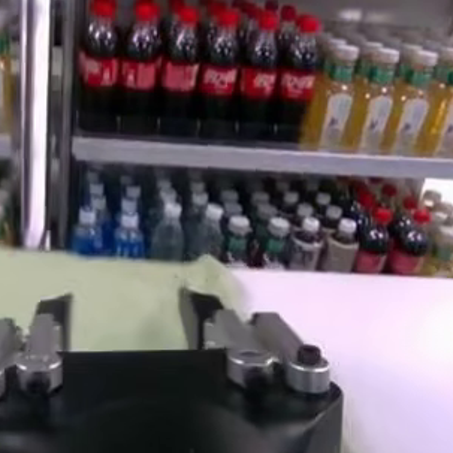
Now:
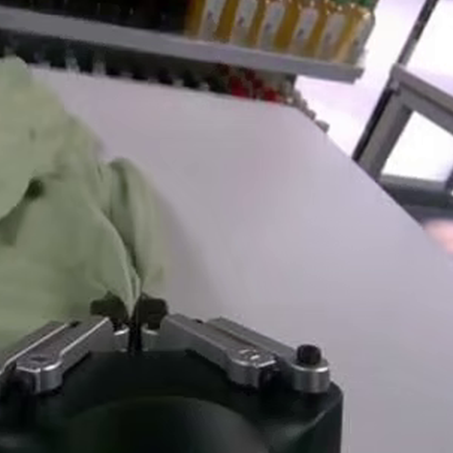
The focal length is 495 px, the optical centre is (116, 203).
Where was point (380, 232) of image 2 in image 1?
out of view
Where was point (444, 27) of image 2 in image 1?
out of view
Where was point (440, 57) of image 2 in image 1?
out of view
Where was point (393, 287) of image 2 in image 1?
out of view
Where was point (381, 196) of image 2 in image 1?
out of view
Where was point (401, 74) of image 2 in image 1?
out of view
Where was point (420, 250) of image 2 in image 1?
out of view
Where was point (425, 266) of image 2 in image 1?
out of view
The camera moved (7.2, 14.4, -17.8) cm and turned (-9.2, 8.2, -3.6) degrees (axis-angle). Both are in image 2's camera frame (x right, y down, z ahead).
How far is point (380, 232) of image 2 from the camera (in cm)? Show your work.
Match in image 1: out of view, so can't triangulate
Depth by eye ≈ 40.5 cm
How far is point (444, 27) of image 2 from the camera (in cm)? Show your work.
Match in image 1: out of view, so can't triangulate
Depth by eye ≈ 182.5 cm
